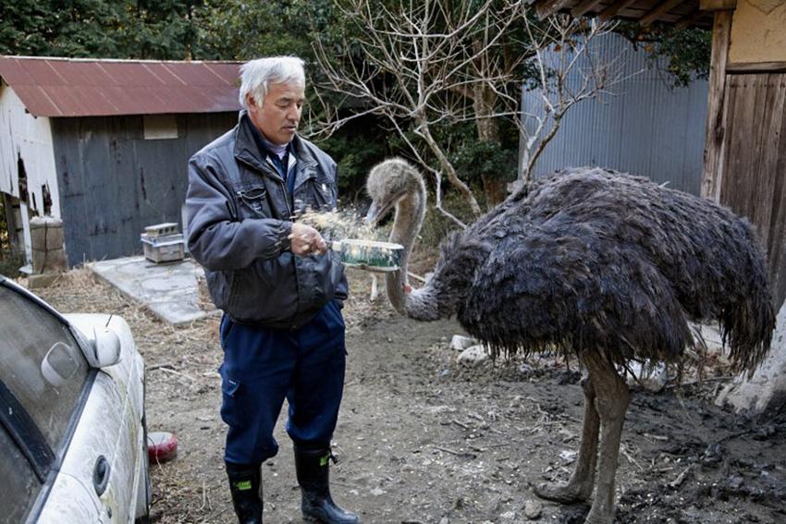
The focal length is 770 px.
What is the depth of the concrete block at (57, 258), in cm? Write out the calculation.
Edges: (62, 245), (62, 272)
Physical span ~ 31.7 cm
Span in pixels = 272 - 245 = 27 px
Distance from the camera = focal length * physical span / span in pixels = 770 * 31.7 / 27 = 904.0 cm
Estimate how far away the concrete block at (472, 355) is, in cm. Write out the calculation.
Edges: (456, 357), (489, 357)
Physical span ~ 24.7 cm
Span in pixels = 489 - 456 = 33 px
Distance from the camera = focal length * physical span / span in pixels = 770 * 24.7 / 33 = 576.3 cm
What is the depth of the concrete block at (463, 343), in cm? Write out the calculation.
Edges: (451, 338), (476, 343)
Physical span ~ 20.4 cm
Span in pixels = sqrt((476 - 451)**2 + (343 - 338)**2) = 25 px
Distance from the camera = focal length * physical span / span in pixels = 770 * 20.4 / 25 = 628.3 cm
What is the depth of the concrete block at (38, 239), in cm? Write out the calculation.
Edges: (37, 228), (39, 251)
Physical span ~ 27.4 cm
Span in pixels = sqrt((39 - 37)**2 + (251 - 228)**2) = 23 px
Distance from the camera = focal length * physical span / span in pixels = 770 * 27.4 / 23 = 917.3 cm
